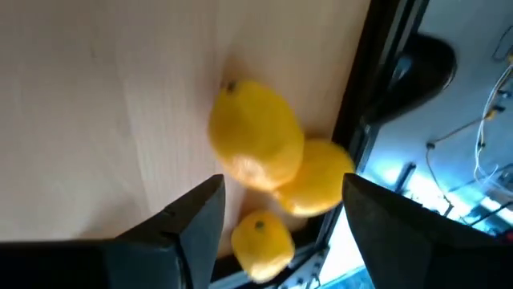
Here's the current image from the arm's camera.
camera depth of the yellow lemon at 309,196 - 169 mm
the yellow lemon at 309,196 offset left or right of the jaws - 24 mm right
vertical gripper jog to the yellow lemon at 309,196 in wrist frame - 36 mm down
